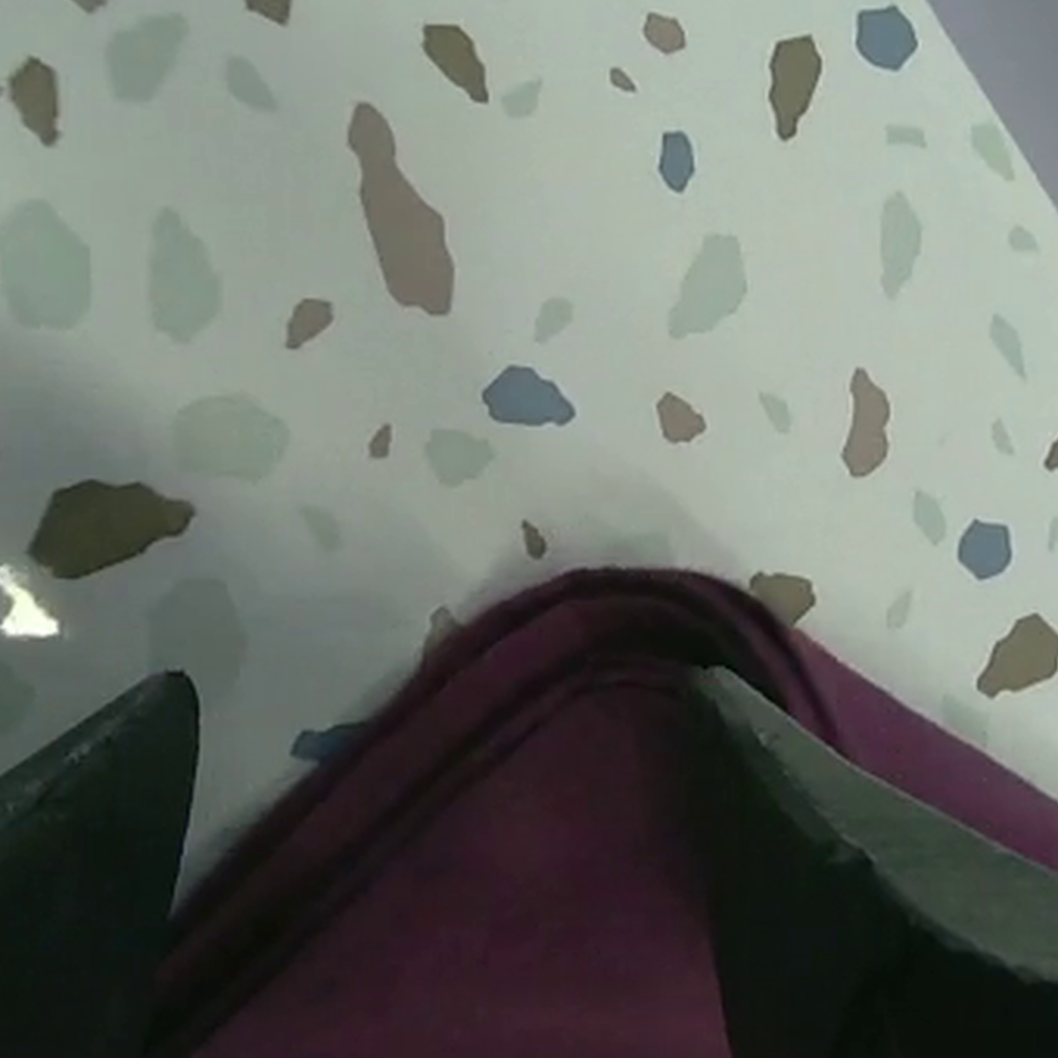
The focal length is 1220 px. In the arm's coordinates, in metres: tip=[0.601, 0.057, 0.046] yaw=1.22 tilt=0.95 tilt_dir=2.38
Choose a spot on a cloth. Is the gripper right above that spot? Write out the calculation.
Cloth: at (437, 991)
Going straight down, the gripper lands at: (349, 661)
Offset right in the picture: about 0.011 m
Offset up in the picture: about -0.048 m
Picture right, in the arm's axes = (cos(yaw), sin(yaw)) = (cos(1.22), sin(1.22)) = (0.344, 0.939)
Picture up, in the arm's axes = (-sin(yaw), cos(yaw)) = (-0.939, 0.344)
Move = offset right * picture right + offset up * picture up = 0.011 * (0.344, 0.939) + (-0.048) * (-0.939, 0.344) = (0.049, -0.006) m
Target = tip + move = (0.601, 0.057) + (0.049, -0.006) = (0.650, 0.051) m
Distance to move = sqrt(0.049^2 + (-0.006)^2) = 0.049 m
Lined up (within 0.02 m)? 0.049 >= 0.02, so no
